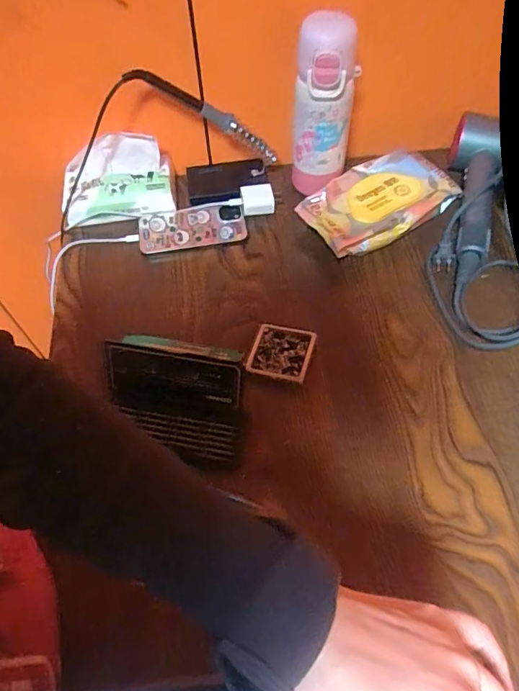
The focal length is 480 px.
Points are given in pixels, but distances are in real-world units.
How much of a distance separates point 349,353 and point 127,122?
0.37m

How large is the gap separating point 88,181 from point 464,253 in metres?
0.48

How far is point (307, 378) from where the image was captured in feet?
1.68

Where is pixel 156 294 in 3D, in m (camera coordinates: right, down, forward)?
(-0.128, -0.064, 0.595)

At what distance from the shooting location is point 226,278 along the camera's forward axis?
58.7cm

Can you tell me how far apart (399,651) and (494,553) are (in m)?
0.29

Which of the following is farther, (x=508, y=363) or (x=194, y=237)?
(x=194, y=237)

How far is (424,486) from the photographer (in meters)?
0.46

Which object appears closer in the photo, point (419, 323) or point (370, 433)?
point (370, 433)

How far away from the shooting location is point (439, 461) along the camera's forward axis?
47.6 cm

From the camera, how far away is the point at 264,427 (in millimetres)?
493

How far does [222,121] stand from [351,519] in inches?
17.88

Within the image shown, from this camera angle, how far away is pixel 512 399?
49.2cm

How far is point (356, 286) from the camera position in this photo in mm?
567

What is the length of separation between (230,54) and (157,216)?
0.23 m

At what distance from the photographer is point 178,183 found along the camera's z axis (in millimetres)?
669

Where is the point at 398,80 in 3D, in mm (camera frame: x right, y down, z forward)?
(191, -362, 658)

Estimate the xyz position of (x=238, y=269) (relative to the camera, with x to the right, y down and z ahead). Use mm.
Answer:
(-26, -93, 591)

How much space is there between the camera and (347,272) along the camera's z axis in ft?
1.88

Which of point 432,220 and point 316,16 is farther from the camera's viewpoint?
point 432,220

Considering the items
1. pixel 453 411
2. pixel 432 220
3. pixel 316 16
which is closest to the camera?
pixel 316 16

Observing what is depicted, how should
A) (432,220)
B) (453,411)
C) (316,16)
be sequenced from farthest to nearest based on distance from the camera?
1. (432,220)
2. (453,411)
3. (316,16)

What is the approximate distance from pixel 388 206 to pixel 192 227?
0.801ft
